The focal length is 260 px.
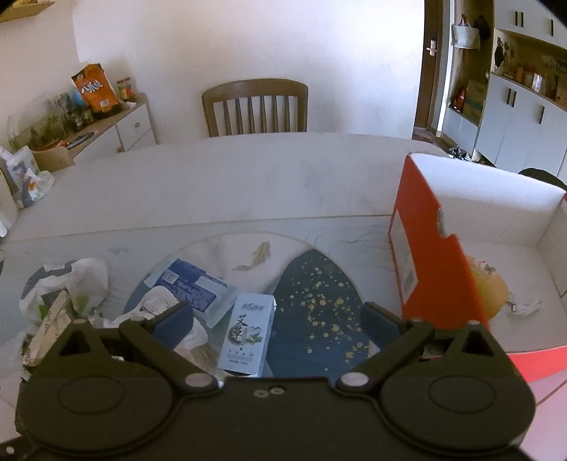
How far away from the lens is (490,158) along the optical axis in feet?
5.62

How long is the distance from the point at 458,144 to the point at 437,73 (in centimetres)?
85.3

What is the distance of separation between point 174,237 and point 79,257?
158mm

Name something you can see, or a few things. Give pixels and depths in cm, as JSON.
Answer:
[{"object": "open orange box", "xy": [436, 255], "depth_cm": 16.9}, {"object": "orange snack bag", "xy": [94, 89], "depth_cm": 74.6}, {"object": "blue packet", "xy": [188, 284], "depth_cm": 25.0}, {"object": "wooden chair", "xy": [255, 88], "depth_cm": 98.1}, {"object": "light blue carton", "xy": [246, 335], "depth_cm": 19.0}, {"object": "side cabinet", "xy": [117, 131], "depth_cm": 80.9}]

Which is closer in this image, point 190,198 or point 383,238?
point 383,238

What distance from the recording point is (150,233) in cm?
33.2

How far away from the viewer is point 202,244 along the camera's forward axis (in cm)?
31.1

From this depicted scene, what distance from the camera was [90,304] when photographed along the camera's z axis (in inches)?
9.23

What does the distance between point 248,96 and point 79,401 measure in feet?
3.85

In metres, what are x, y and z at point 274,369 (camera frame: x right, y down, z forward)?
(-0.003, 0.104, 0.200)

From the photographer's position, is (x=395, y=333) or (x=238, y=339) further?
(x=238, y=339)

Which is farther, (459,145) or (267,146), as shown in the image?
(459,145)

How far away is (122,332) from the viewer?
72mm

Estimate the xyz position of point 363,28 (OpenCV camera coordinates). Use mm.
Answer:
(366, -915, 809)

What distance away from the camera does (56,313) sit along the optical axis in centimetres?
19.3

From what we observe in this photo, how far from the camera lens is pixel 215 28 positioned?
2.671 feet

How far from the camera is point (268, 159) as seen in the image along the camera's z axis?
0.46 metres

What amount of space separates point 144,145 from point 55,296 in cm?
102.7
